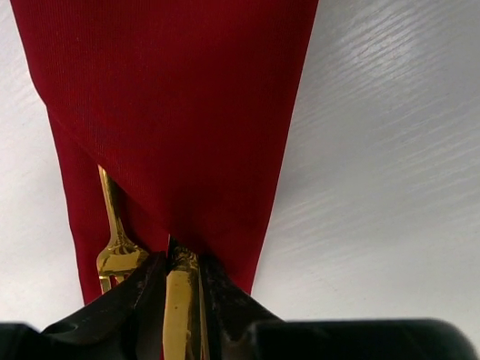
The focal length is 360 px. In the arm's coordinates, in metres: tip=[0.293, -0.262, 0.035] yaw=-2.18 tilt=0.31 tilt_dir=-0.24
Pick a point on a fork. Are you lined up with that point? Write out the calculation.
Fork: at (122, 255)
Where the gripper would land: (182, 258)
Gap right in the picture: about -0.025 m
Gap up in the picture: about 0.001 m
Picture right, in the arm's axes = (cos(yaw), sin(yaw)) = (cos(-2.18), sin(-2.18)) = (-0.572, -0.820)
Picture up, in the arm's axes = (-sin(yaw), cos(yaw)) = (0.820, -0.572)
Move = gap right * picture right + gap up * picture up = -0.025 * (-0.572, -0.820) + 0.001 * (0.820, -0.572) = (0.015, 0.020) m
New position = tip + move = (0.293, -0.262) + (0.015, 0.020) = (0.308, -0.242) m
Length of the move = sqrt(0.015^2 + 0.020^2) = 0.025 m
Lined up (within 0.02 m)? 0.025 >= 0.02, so no
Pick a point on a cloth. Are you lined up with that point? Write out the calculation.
Cloth: at (170, 92)
Where the gripper would land: (182, 258)
Gap right in the picture: about -0.002 m
Gap up in the picture: about 0.067 m
Picture right, in the arm's axes = (cos(yaw), sin(yaw)) = (cos(-2.18), sin(-2.18)) = (-0.572, -0.820)
Picture up, in the arm's axes = (-sin(yaw), cos(yaw)) = (0.820, -0.572)
Move = gap right * picture right + gap up * picture up = -0.002 * (-0.572, -0.820) + 0.067 * (0.820, -0.572) = (0.056, -0.037) m
New position = tip + move = (0.293, -0.262) + (0.056, -0.037) = (0.349, -0.299) m
Length of the move = sqrt(0.056^2 + (-0.037)^2) = 0.067 m
Lined up (within 0.02 m)? 0.067 >= 0.02, so no
